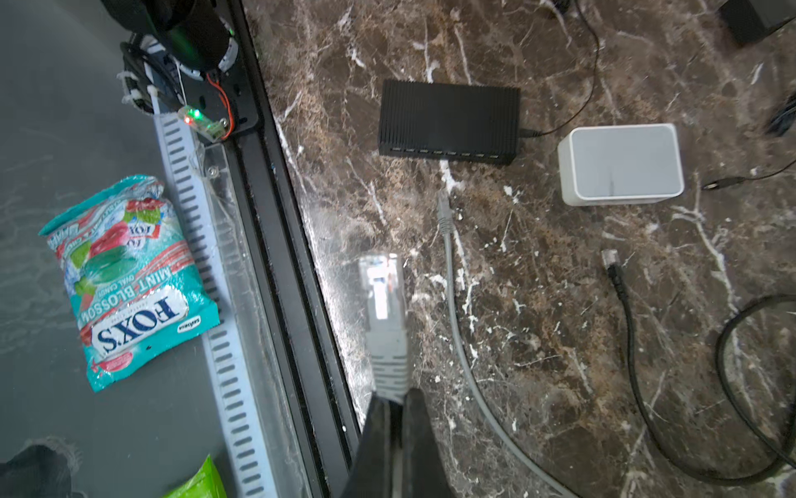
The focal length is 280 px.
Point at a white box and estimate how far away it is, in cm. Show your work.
Location: (620, 164)
Opposite edges: (619, 125), (622, 204)
Size in pixels = √((622 - 619)² + (204 - 125)²) = 79 px
True size ≈ 7.4 cm
Depth = focal length × true size / size in pixels = 280 × 7.4 / 79 = 26.2 cm
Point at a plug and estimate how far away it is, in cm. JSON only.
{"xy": [384, 297], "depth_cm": 8.2}
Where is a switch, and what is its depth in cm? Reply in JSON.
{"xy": [448, 123], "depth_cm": 27.9}
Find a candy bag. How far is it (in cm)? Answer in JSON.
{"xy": [129, 276], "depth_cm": 26.0}
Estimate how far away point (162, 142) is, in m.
0.311
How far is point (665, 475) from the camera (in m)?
0.258
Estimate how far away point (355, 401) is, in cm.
27.5
